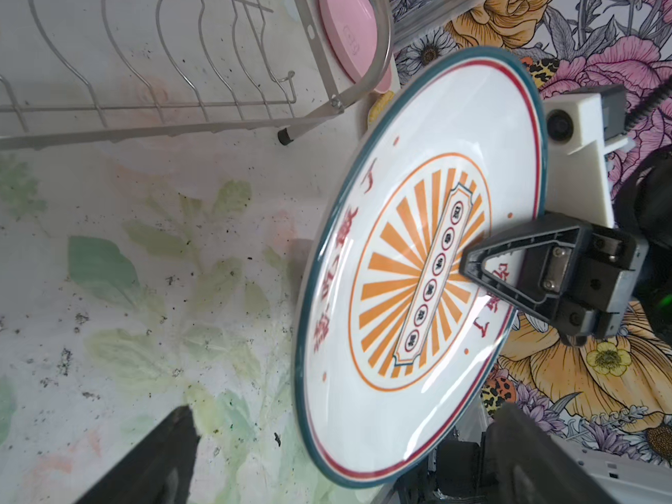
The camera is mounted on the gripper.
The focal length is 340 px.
Distance from the jaw tips to the rack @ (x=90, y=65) along the approach axis, in meters? Number only. 0.190
the move, not forward, that aims the claw at the rack, in meters? 0.168 left, 0.077 up
